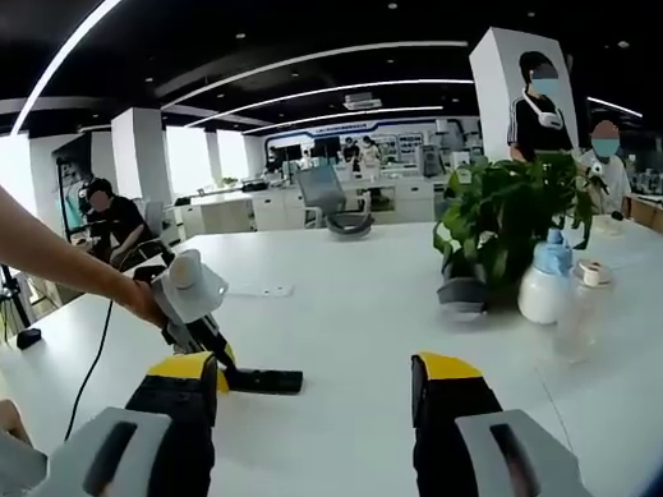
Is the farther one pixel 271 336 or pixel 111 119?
pixel 111 119

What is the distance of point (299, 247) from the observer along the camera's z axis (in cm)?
95.9

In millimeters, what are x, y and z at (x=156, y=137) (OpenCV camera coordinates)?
(-2853, -1810, 3471)

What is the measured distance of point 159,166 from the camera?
3.602 meters

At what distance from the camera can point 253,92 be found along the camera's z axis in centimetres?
407.9

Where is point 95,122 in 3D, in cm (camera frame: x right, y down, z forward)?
(-384.4, -204.2, 275.7)

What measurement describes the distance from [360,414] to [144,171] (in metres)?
4.450

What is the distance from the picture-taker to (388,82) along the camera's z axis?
4.088m

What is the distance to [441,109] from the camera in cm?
442.6

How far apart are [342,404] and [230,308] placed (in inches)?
14.37

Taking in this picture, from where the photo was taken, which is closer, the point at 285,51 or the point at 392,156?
the point at 285,51

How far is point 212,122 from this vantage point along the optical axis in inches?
174.22

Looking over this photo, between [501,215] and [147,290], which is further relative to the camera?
[501,215]

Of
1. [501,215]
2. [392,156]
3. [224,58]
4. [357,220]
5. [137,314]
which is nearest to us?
[137,314]

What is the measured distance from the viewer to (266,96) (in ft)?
13.985

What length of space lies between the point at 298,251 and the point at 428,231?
1.607 feet

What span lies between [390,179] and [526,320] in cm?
249.6

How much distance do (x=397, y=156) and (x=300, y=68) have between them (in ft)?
7.318

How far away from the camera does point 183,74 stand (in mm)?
2720

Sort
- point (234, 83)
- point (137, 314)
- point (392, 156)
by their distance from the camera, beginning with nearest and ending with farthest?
1. point (137, 314)
2. point (234, 83)
3. point (392, 156)

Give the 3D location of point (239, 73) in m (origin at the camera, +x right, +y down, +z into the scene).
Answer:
(-1.291, -2.515, 3.121)

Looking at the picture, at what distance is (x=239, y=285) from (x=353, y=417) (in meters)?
0.498

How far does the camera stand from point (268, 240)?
3.524 ft
